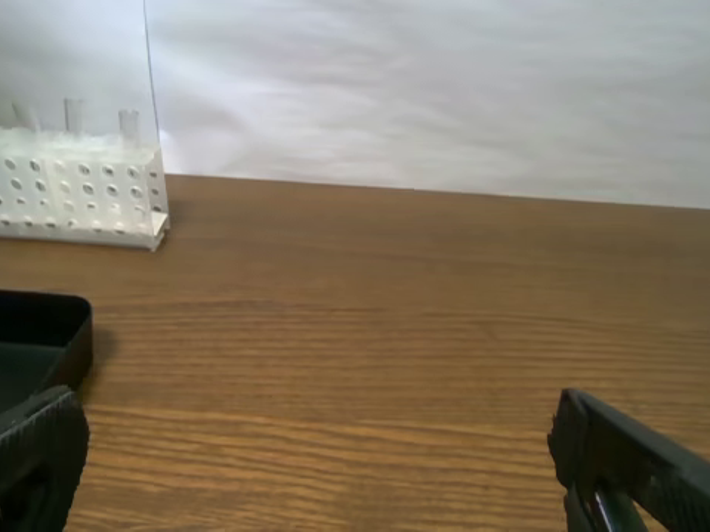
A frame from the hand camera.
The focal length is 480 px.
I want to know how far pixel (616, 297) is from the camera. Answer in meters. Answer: 0.468 meters
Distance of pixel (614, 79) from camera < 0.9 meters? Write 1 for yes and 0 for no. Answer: 1
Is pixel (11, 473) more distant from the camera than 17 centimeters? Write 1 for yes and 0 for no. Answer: 0
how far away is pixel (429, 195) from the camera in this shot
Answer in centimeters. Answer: 62.6 centimeters
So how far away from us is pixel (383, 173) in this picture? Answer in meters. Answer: 0.623 meters
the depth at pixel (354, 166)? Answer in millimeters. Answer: 616 millimeters
